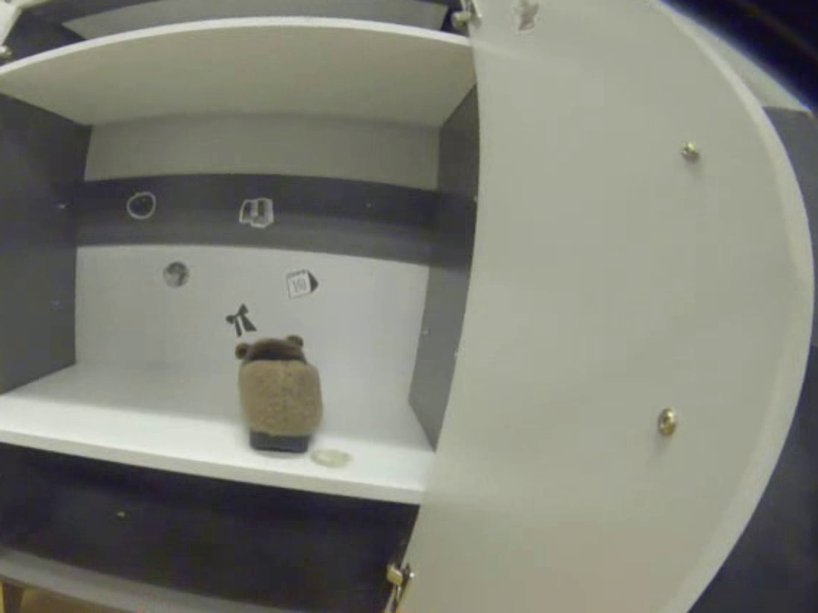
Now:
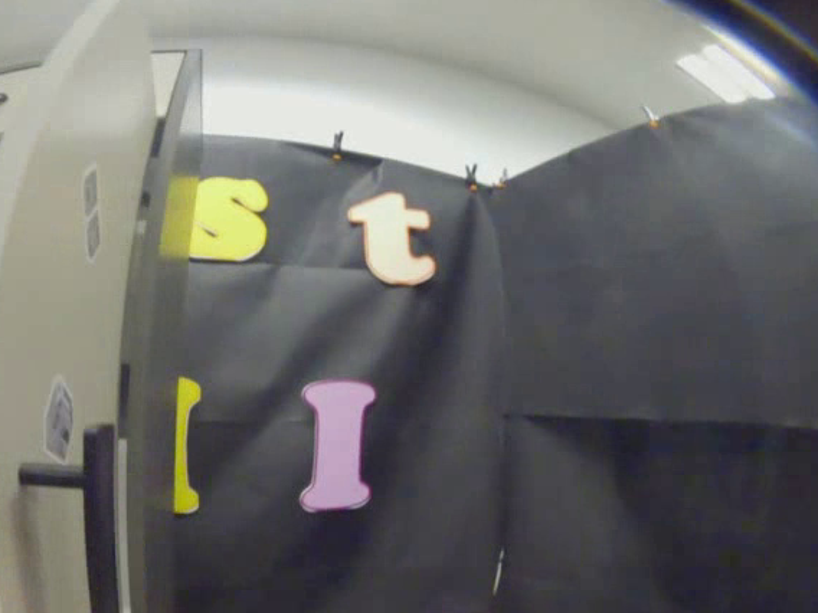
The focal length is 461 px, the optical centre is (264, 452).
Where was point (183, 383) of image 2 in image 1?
hidden
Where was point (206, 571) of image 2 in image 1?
hidden
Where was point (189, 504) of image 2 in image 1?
hidden
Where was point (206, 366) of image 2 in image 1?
hidden
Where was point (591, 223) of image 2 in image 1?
out of view
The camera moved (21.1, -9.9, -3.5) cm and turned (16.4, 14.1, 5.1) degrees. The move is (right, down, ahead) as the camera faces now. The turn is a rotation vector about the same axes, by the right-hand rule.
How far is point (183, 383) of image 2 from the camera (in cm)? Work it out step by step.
In image 1: hidden, so can't triangulate
Depth by eye ≈ 90.0 cm
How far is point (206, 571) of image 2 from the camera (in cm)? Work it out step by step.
In image 1: hidden, so can't triangulate
Depth by eye ≈ 96.0 cm
